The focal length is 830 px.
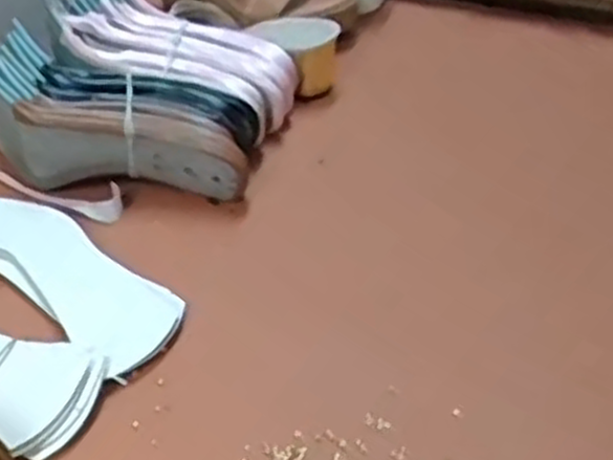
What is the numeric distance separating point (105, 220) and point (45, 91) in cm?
11.0

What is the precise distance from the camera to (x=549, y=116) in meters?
0.91

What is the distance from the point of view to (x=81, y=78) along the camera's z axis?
0.66 metres

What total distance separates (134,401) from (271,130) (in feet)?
0.96

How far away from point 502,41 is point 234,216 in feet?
1.18

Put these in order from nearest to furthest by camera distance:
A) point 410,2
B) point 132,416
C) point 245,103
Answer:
1. point 132,416
2. point 245,103
3. point 410,2

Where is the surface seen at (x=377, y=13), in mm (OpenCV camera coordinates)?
(71, -218, 869)

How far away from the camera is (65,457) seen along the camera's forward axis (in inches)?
19.00

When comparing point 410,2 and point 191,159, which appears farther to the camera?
point 410,2

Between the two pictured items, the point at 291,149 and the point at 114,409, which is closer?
the point at 114,409

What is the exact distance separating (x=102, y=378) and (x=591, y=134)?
2.050ft

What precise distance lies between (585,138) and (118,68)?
51.5 centimetres

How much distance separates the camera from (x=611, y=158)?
0.94 meters

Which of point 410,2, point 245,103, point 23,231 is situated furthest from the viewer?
point 410,2

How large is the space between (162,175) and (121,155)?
0.04 metres

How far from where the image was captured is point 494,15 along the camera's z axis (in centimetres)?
84.4

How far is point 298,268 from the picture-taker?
26.52 inches

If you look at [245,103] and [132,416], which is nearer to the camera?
[132,416]

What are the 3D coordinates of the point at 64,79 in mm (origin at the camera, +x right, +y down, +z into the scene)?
(-191, -118, 657)

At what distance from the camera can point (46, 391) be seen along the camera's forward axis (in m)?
0.50

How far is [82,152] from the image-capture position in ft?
2.06

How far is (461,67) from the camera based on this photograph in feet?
2.87

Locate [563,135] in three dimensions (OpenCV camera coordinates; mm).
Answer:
(279, -101, 935)
